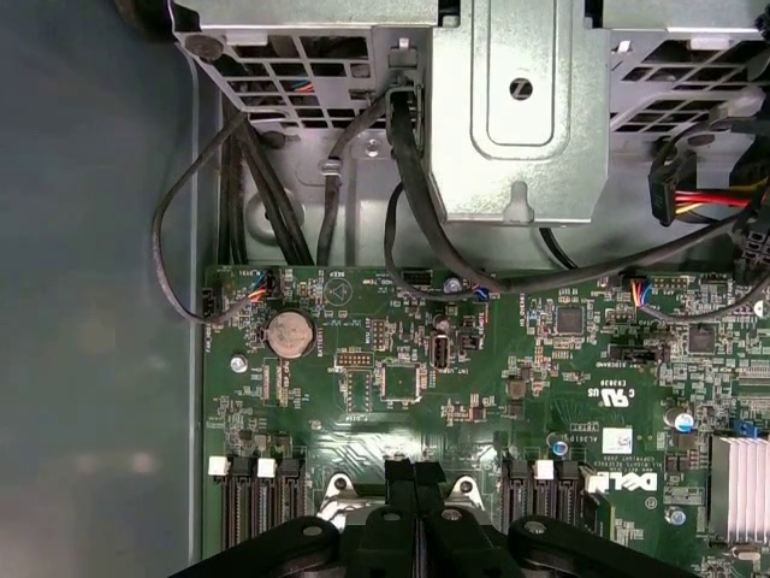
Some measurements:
Input: What does the coin battery measure across? Answer in a sentence.
Output: The real width of the coin battery is roughly 2.2 cm.
Input: Estimate how far from the lens the coin battery is. Answer in a sentence.
Output: The photo places the coin battery at a depth of 20.6 cm.
Input: Tell me the distance from the camera to the finned heatsink. Answer in a sentence.
Output: The distance between the camera and the finned heatsink comes out to 20.0 cm.
